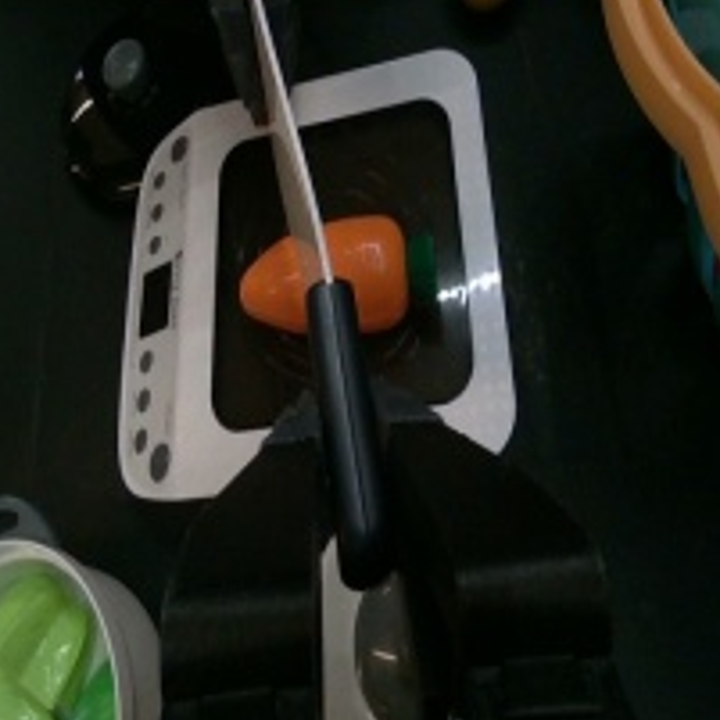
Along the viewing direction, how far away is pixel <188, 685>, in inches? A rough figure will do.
roughly 3 inches
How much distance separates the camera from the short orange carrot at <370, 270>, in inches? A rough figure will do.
roughly 9 inches
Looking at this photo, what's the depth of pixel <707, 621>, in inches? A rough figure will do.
roughly 9 inches
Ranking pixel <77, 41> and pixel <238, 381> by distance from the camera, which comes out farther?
pixel <77, 41>
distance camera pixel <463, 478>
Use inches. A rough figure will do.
roughly 4 inches
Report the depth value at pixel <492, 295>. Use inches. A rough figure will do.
roughly 10 inches
